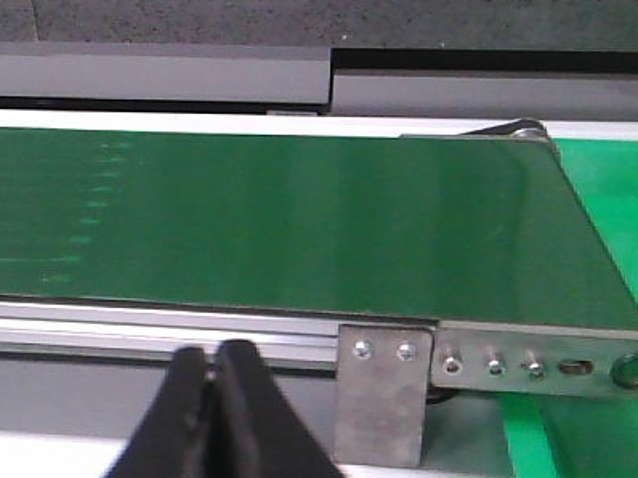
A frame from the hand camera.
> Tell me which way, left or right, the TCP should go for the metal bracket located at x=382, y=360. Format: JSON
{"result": "right"}
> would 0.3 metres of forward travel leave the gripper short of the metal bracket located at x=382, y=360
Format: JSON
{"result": false}
